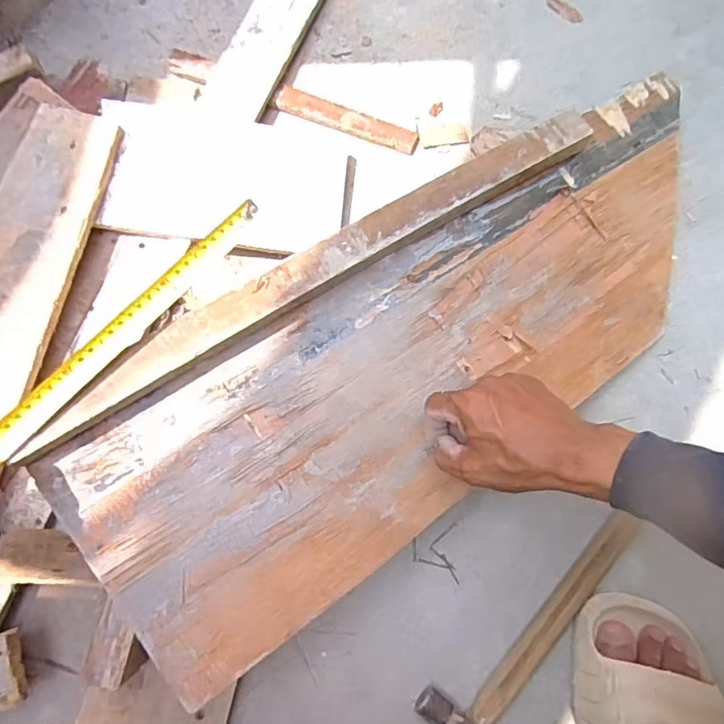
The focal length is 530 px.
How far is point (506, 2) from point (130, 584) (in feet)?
2.665

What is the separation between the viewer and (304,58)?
2.256 ft

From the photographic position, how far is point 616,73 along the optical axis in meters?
0.681

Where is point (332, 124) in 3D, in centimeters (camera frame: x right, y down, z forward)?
(-3.6, -29.3, 65.5)

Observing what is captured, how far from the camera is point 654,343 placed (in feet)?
1.929

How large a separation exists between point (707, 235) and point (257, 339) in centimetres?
52.8

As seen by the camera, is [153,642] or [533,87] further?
[533,87]

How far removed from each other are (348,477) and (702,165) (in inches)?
22.41

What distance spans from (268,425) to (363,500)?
10.7cm

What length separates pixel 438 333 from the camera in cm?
52.0

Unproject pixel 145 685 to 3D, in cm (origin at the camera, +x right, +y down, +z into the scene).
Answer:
(-19.7, 29.6, 48.6)

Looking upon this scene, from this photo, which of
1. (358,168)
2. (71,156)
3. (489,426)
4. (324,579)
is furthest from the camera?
(358,168)

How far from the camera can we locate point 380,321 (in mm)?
509

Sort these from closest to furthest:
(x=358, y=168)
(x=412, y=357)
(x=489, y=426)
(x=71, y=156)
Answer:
(x=489, y=426) → (x=412, y=357) → (x=71, y=156) → (x=358, y=168)

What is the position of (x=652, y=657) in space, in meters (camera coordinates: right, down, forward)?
(0.263, 0.269, 0.483)

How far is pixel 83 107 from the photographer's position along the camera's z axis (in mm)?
602

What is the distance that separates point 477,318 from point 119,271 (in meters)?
0.394

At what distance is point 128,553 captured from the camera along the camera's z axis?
1.396 feet

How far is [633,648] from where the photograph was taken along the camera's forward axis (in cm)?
48.2

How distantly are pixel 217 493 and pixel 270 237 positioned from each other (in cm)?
30.3

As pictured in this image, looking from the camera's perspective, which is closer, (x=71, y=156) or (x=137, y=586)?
(x=137, y=586)

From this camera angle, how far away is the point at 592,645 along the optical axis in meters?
0.490

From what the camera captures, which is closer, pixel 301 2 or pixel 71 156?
pixel 71 156
